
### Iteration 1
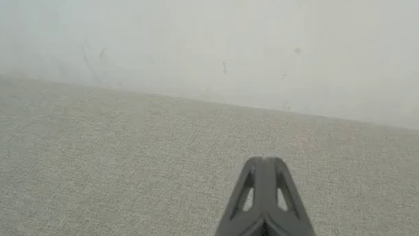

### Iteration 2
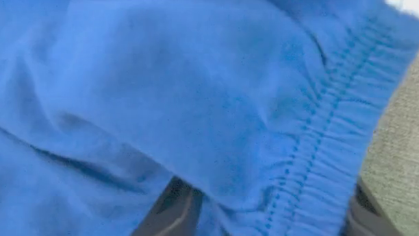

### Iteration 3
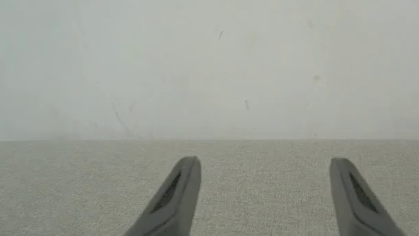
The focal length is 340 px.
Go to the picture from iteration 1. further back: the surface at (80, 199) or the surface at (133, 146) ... surface at (133, 146)
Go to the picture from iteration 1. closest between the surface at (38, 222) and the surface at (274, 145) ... surface at (38, 222)
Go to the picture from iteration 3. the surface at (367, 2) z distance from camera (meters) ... 0.463
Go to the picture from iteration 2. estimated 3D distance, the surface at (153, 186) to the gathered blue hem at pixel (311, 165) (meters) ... 0.052
